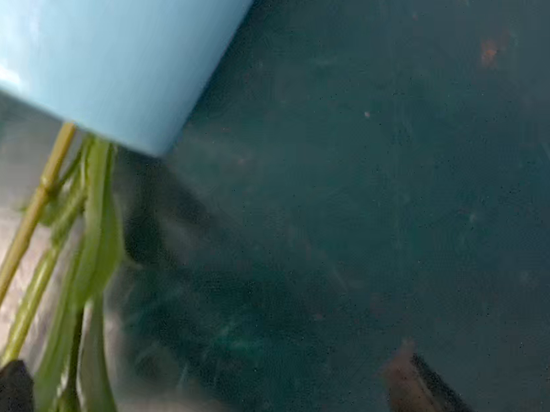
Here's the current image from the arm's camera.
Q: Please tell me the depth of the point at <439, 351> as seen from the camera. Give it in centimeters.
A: About 15.7 centimeters.
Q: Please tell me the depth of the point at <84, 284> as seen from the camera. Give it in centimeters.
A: About 12.7 centimeters.
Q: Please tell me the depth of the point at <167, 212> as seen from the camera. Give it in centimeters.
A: About 14.3 centimeters.
